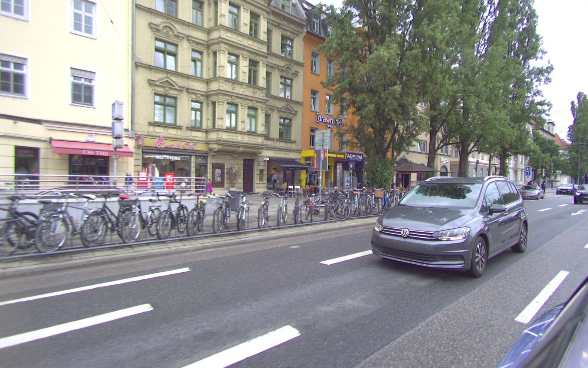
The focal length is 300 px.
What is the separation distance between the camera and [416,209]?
18.4ft

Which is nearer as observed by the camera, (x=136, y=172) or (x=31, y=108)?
(x=31, y=108)

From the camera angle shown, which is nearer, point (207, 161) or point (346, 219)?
point (346, 219)

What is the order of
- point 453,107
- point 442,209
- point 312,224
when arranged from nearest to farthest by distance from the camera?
point 442,209, point 312,224, point 453,107

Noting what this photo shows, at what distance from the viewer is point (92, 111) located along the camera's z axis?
1677 cm

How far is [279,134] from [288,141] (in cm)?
108

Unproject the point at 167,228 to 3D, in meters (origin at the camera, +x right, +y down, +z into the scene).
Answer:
(-3.24, 1.22, 8.06)

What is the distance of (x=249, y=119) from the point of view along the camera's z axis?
73.2 ft

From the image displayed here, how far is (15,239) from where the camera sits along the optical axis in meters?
5.89

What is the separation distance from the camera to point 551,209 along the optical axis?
17213mm

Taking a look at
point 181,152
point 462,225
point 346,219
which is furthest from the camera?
point 181,152

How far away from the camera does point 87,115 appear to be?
16625 mm

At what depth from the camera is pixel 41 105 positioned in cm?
1537

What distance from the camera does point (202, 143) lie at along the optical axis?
20.6 meters

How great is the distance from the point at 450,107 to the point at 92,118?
1037 inches

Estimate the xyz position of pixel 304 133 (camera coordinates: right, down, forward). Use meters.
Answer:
(1.25, -4.00, 27.04)

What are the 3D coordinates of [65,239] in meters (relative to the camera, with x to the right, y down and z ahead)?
(-4.81, 1.22, 6.50)

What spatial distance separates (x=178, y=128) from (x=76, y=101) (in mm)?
5489

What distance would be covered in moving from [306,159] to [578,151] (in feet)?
301

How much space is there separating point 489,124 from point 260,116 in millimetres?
18532

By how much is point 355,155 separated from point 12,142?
80.3ft

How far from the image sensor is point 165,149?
63.2 feet
